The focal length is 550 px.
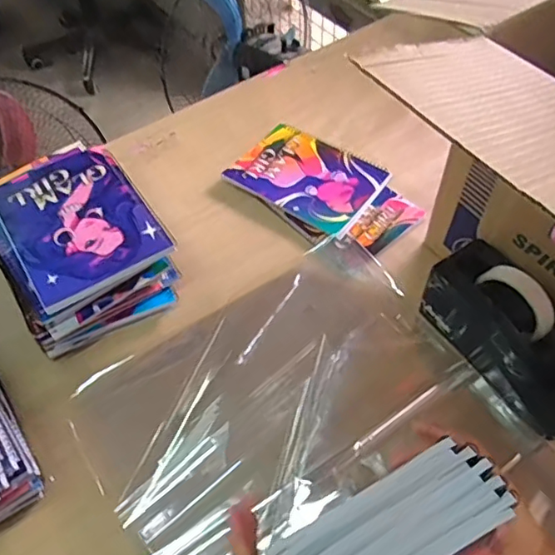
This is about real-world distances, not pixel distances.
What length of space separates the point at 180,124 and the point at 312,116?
215 millimetres

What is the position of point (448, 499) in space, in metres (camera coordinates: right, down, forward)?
(0.112, 0.145, 0.361)

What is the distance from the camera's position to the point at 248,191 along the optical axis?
0.804 metres

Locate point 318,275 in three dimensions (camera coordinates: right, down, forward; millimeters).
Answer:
(53, -3, 724)

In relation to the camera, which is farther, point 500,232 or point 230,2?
point 230,2

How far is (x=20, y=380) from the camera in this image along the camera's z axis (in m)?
0.640

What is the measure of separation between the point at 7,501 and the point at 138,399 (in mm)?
165

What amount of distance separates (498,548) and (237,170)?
23.73 inches

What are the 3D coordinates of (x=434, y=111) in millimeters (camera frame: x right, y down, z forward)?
(107, -113, 377)

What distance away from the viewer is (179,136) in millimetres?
887

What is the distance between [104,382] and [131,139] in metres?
0.434

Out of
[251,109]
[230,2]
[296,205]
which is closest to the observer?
[296,205]

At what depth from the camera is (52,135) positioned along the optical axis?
1040mm

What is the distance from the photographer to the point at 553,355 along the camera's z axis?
0.561 m

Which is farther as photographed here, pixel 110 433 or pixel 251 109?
pixel 251 109

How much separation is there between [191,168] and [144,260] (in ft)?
0.934

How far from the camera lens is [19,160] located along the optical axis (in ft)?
3.321

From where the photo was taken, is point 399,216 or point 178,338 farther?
point 399,216

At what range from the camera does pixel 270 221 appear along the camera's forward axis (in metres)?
0.775

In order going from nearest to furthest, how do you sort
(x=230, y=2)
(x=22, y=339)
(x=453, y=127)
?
(x=453, y=127)
(x=22, y=339)
(x=230, y=2)

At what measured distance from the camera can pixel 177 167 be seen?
0.854m

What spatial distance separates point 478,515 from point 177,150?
27.18 inches

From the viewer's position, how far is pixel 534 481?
642 mm
